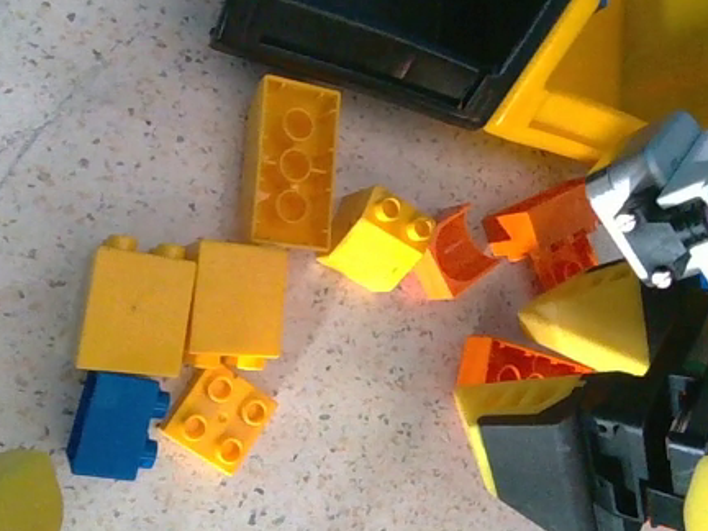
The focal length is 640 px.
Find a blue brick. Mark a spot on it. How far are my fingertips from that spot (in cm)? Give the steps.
Where the fingertips would meet: at (370, 486), depth ≈ 9.3 cm
Blue brick: at (108, 425), depth ≈ 19.6 cm
Ahead = object depth − fingertip depth = 19.6 − 9.3 = 10.3 cm
Right of the fingertips ≈ -7.9 cm
Down from the fingertips ≈ 1.9 cm
Straight-line distance = √(ahead² + right² + down²) = √(10.3² + (-7.9)² + 1.9²) = 13.1 cm
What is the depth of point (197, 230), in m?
0.245
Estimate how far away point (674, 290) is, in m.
0.236
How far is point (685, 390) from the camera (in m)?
0.190
